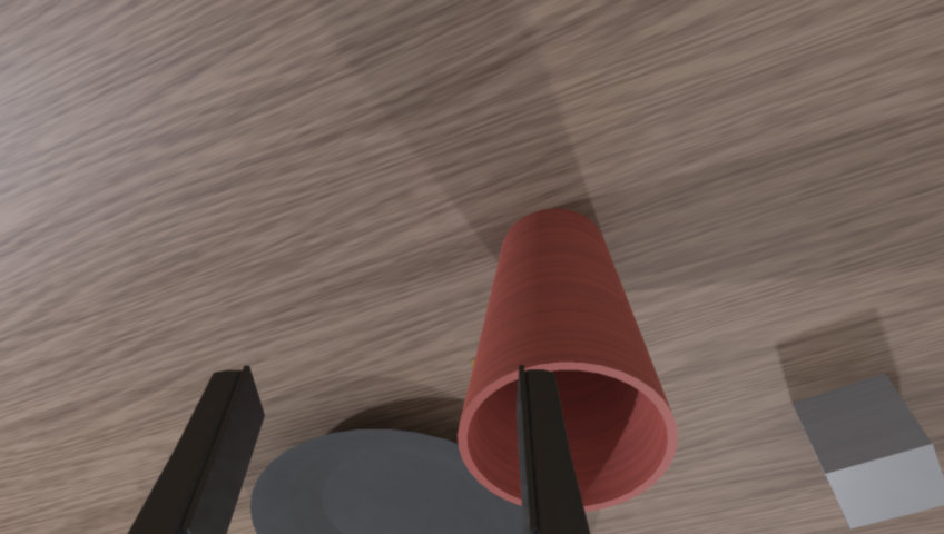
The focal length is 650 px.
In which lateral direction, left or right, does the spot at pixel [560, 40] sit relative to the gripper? right
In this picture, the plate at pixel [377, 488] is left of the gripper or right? left
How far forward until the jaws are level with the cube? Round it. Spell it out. twelve centimetres
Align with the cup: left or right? right
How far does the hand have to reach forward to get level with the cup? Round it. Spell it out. eight centimetres
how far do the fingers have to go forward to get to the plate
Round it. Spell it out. sixteen centimetres
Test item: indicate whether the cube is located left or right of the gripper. right
